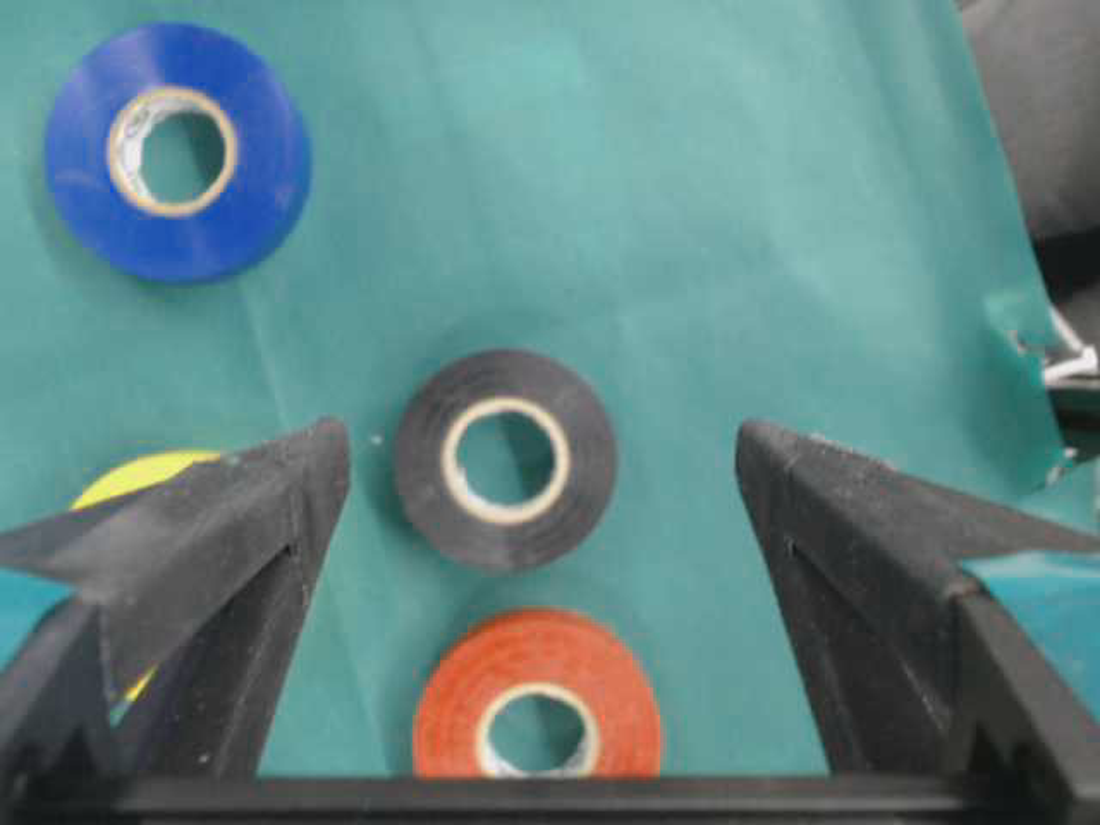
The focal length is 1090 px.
The distance between the lens and the black tape roll is 32.9 cm.
The width of the black tape roll is 6.6 cm.
